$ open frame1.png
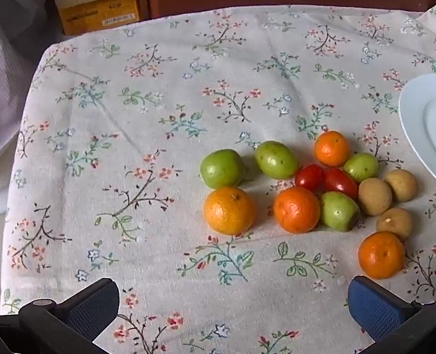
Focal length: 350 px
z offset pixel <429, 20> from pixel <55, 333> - 349 millimeters.
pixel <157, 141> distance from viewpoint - 298 millimeters.
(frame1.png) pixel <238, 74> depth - 347 millimeters.
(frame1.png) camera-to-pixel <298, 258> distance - 237 millimeters.
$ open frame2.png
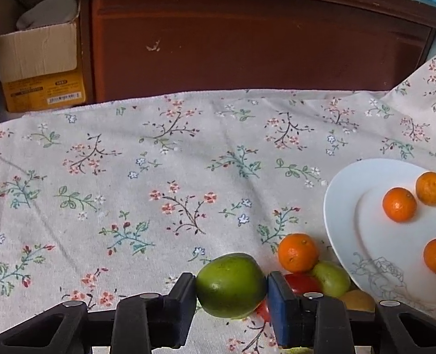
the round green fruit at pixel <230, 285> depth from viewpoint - 136 millimeters.
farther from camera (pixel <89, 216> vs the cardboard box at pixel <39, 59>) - The cardboard box at pixel <39, 59>.
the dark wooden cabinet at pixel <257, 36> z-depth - 364 millimeters.
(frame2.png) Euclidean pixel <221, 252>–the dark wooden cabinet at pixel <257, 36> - 240 millimeters.
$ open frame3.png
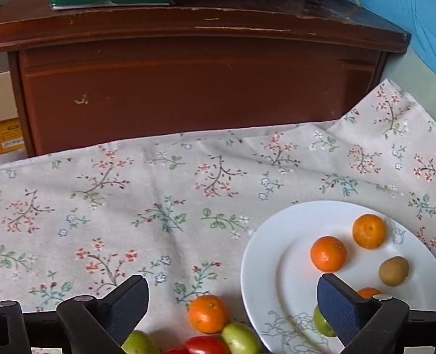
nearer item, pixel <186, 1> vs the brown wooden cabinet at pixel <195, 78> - Pixel <186, 1>.
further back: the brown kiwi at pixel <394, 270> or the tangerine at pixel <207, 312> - The brown kiwi.
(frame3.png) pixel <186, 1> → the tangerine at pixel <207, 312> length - 288 millimeters.
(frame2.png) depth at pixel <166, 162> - 322 millimeters.
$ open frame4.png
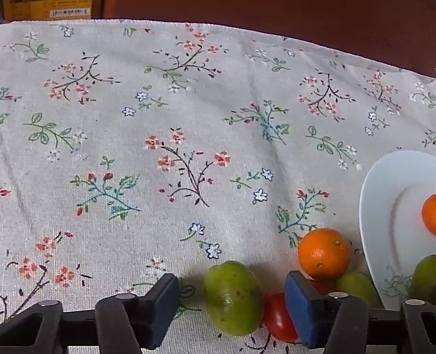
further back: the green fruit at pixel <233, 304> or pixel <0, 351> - The green fruit at pixel <233, 304>.
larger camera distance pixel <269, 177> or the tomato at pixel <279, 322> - Pixel <269, 177>.
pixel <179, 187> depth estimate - 209 millimeters.
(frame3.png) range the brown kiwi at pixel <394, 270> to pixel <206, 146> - 243 millimeters.
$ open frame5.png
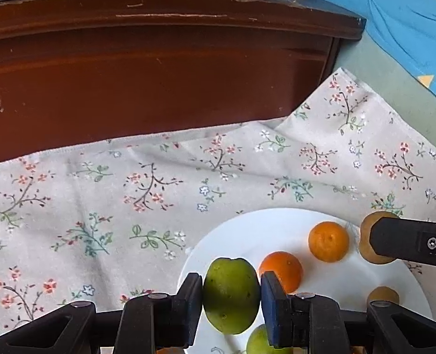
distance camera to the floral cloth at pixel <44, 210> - 283 millimeters.
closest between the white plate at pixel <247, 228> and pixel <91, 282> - Pixel <91, 282>.
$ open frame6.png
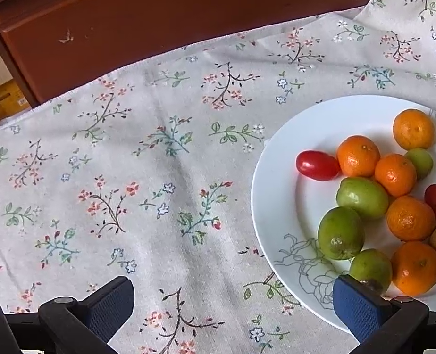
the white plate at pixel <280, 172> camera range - 251 millimeters.
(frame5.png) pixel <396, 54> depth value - 341 millimeters.
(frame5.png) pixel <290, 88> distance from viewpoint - 415 millimeters.
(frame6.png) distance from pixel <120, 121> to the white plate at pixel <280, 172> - 162 millimeters.
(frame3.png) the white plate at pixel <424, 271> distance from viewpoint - 296 millimeters.
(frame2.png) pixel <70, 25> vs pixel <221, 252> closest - Pixel <221, 252>.
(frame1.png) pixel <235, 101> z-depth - 326 millimeters.
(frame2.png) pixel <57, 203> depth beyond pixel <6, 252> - 44 millimeters.
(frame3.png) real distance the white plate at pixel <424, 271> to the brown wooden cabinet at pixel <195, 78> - 313 millimeters.
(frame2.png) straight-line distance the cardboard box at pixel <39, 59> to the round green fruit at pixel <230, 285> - 440 millimeters.
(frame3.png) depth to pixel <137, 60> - 336 millimeters.
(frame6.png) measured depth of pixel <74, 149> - 310 millimeters.
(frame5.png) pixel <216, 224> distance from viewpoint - 308 millimeters.
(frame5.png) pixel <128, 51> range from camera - 301 millimeters.
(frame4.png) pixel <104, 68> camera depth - 254 millimeters.
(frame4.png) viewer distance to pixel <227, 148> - 234 millimeters.
